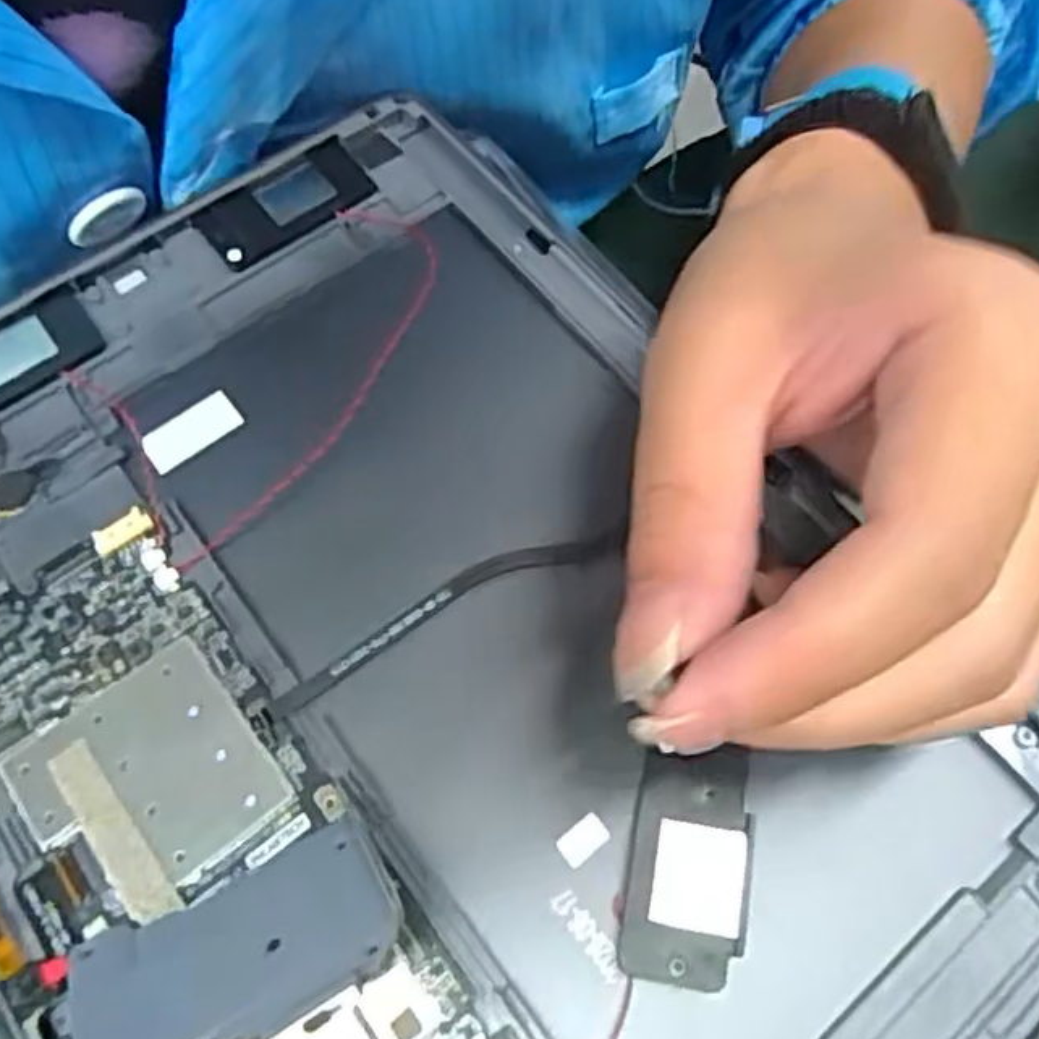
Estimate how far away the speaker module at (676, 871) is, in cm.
16.7
